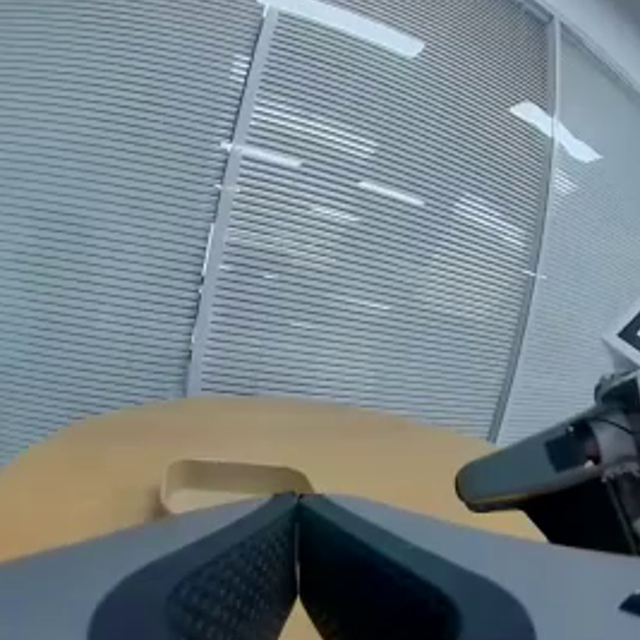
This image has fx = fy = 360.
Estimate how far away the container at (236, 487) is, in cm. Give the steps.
Actual size: about 17.6 cm
Edges: (161, 488), (294, 468)
Size in pixels = sqrt((294 - 161)^2 + (488 - 468)^2) = 134 px
Distance from the camera = focal length * actual size / size in pixels = 360 * 17.6 / 134 = 47.3 cm
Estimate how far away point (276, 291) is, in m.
1.036
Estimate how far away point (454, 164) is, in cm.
114.6
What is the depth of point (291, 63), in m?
0.951
